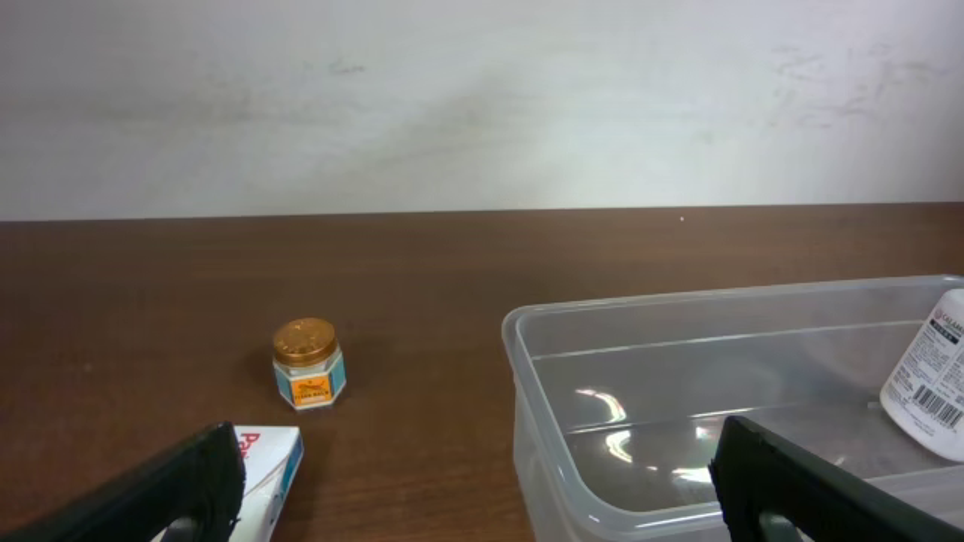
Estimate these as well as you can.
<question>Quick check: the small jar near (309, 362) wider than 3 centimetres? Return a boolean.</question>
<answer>true</answer>
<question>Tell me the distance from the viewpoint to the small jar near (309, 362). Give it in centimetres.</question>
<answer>The distance between the lens and the small jar near (309, 362) is 30.5 centimetres.</answer>
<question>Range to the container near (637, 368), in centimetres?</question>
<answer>From where the picture was taken, the container near (637, 368) is about 29.6 centimetres away.</answer>
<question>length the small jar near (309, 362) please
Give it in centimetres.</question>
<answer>The estimate for the length of the small jar near (309, 362) is 5.8 centimetres.</answer>
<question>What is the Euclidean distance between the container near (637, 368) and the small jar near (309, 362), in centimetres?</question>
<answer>A straight line from the container near (637, 368) to the small jar near (309, 362) would be 20.2 centimetres long.</answer>
